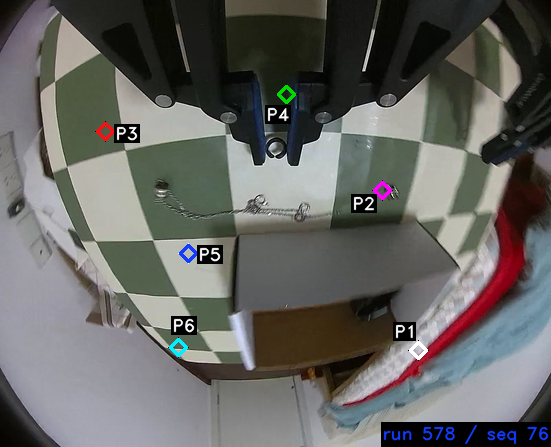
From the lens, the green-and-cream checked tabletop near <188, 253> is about 172 mm away.
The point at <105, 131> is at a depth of 108 mm.
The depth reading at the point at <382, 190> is 159 mm.
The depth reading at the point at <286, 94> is 116 mm.
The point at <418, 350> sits 473 mm from the camera.
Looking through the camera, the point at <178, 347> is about 278 mm away.
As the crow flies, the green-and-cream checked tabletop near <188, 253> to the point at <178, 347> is 238 mm.
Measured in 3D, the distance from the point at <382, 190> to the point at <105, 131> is 222 mm.
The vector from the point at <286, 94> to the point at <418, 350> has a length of 787 mm.
